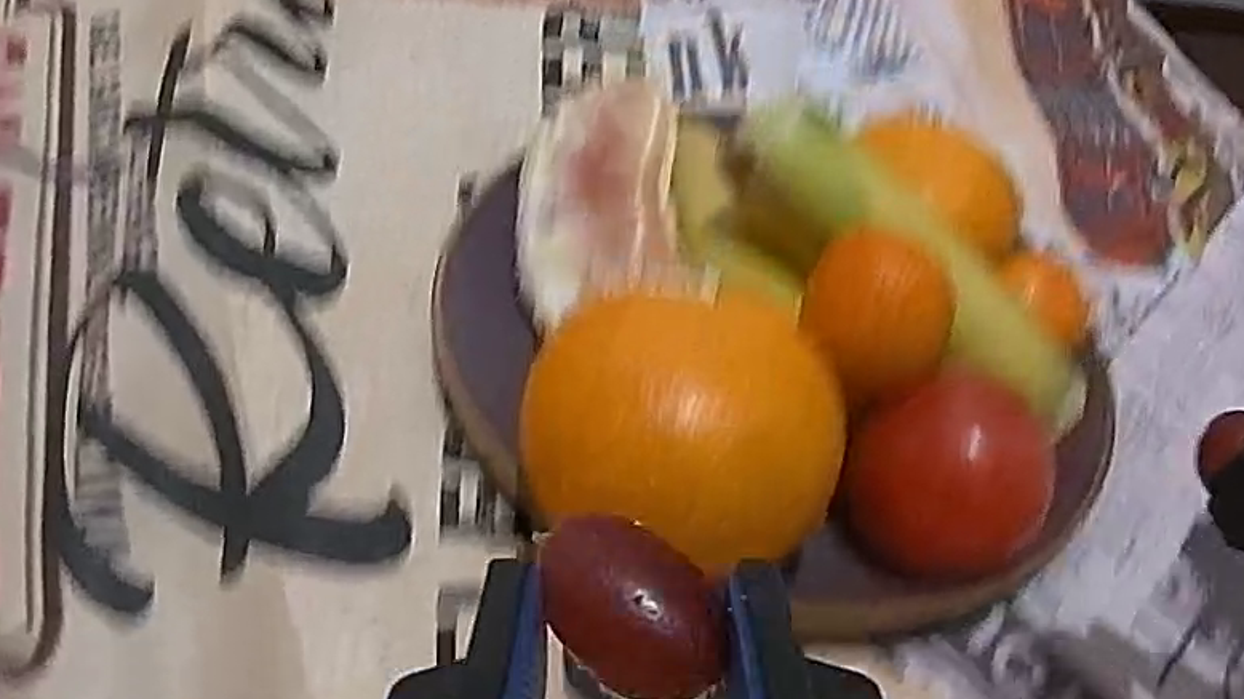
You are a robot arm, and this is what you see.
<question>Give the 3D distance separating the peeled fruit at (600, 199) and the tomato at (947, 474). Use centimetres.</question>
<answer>11.9 cm</answer>
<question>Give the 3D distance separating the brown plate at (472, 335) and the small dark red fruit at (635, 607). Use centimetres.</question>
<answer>14.2 cm</answer>
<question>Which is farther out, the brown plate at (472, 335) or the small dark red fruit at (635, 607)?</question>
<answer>the brown plate</answer>
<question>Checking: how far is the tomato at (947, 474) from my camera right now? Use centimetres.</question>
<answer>20.4 cm</answer>
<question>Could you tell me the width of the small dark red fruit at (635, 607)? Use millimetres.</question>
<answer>18 mm</answer>
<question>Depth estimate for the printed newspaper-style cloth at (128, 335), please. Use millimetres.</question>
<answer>239 mm</answer>
